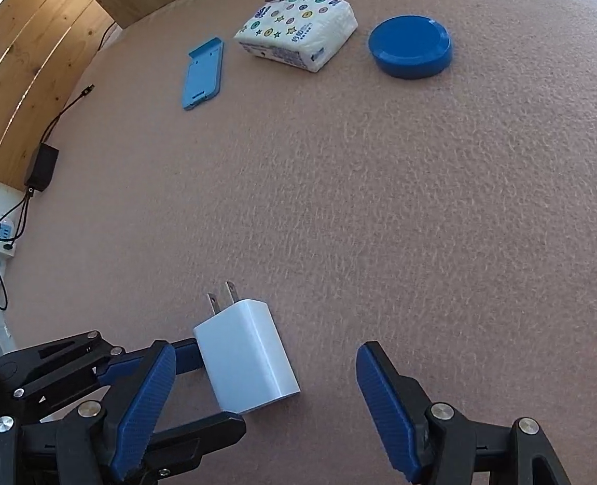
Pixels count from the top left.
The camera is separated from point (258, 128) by 20 centimetres.
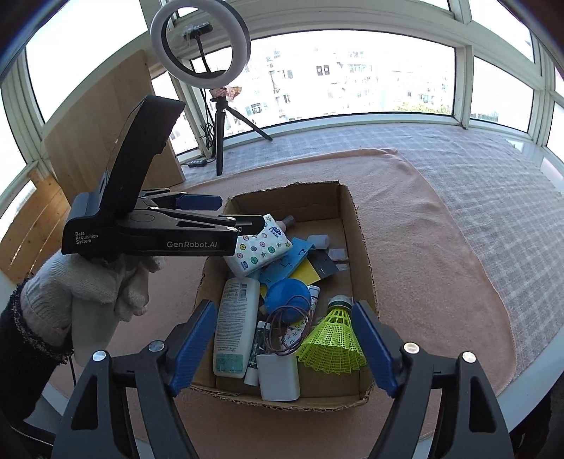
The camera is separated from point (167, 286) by 31 centimetres.
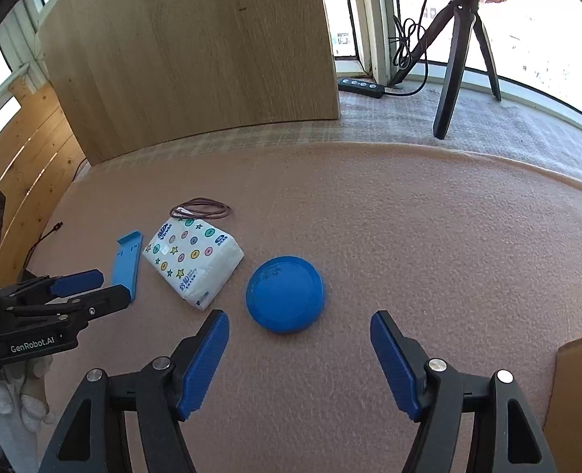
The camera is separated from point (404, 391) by 6 centimetres.
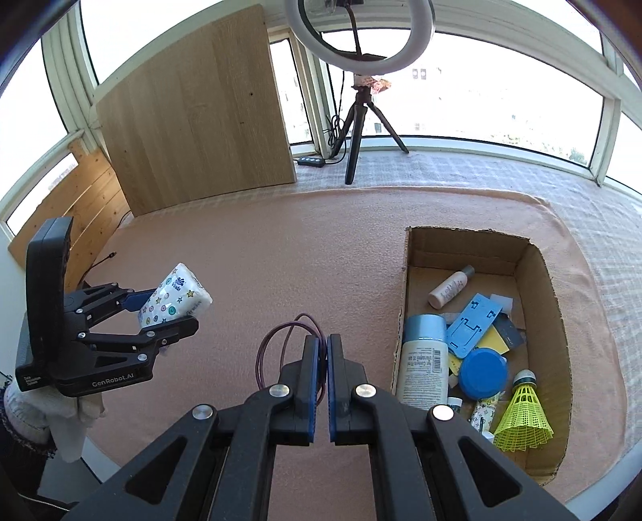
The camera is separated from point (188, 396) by 24 centimetres.
